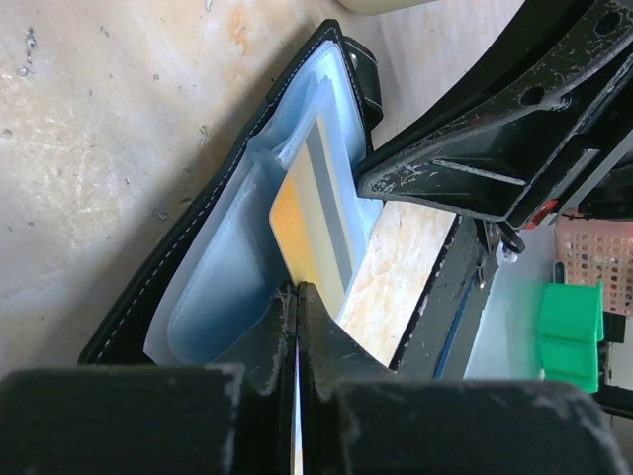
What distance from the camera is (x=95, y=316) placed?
0.366 feet

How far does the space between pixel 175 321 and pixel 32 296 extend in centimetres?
3.4

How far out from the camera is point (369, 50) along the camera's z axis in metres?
0.213

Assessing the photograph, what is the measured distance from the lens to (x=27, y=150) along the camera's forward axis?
0.096 metres

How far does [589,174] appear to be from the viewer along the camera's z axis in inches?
7.68

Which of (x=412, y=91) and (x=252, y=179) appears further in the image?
(x=412, y=91)

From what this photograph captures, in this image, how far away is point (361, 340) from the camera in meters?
0.238

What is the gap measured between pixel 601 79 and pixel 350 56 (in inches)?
3.97

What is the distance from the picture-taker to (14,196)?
0.308 feet

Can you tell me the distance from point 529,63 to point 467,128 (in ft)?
0.127

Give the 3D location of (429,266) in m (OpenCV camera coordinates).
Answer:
(0.082, 0.021, 0.314)

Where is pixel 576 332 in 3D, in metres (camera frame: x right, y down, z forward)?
(0.402, 0.147, 0.675)

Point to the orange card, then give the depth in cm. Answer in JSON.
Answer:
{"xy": [312, 233], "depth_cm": 15.3}

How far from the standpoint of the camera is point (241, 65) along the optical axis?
15.0 cm

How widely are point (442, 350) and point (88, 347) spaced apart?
0.288 metres

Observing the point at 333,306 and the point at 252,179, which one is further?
the point at 333,306

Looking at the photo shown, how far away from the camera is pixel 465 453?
3.0 cm

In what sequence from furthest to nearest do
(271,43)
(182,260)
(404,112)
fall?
(404,112) > (271,43) > (182,260)
